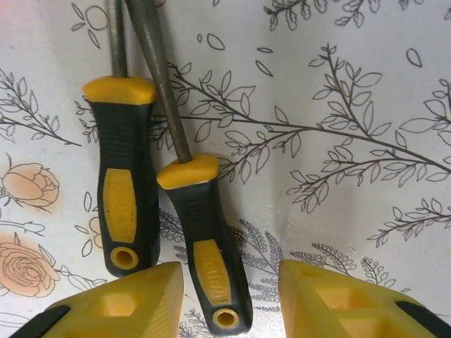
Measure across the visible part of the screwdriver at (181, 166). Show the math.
Actual span ≈ 1.7 cm
Endpoints: (159, 172), (217, 158)
Apparent span = √((217 - 159)² + (172 - 158)²) = 60 px
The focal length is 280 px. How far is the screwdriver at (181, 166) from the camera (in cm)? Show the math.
Distance from the camera = focal length × actual span / apparent span = 280 × 1.7 / 60 = 7.9 cm
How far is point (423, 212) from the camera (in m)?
0.084
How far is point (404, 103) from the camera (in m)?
0.072
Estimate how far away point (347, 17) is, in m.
0.066
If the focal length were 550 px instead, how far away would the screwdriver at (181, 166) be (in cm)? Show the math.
Distance from the camera = focal length × actual span / apparent span = 550 × 1.7 / 60 = 15.6 cm
